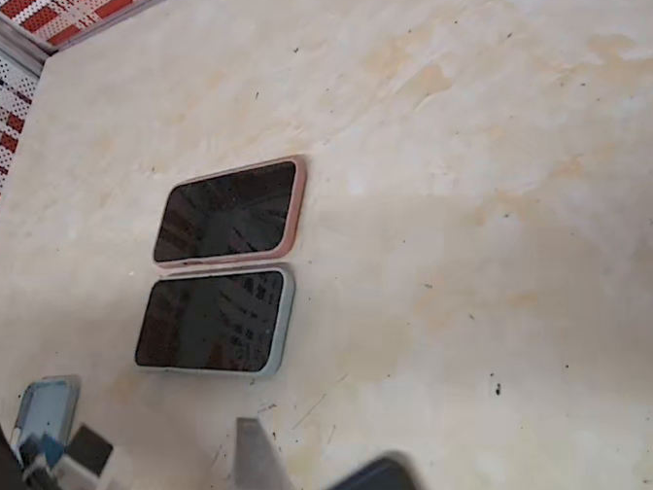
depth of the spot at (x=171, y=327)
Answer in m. 0.499 m.
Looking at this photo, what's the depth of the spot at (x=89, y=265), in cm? 61.7 cm.
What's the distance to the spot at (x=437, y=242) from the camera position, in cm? 40.9 cm.
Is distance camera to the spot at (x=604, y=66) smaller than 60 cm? Yes.
